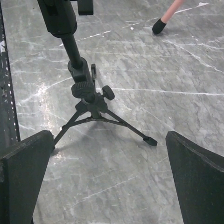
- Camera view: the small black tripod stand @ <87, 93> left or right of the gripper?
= left
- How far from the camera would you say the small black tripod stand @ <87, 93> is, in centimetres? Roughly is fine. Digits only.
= 20
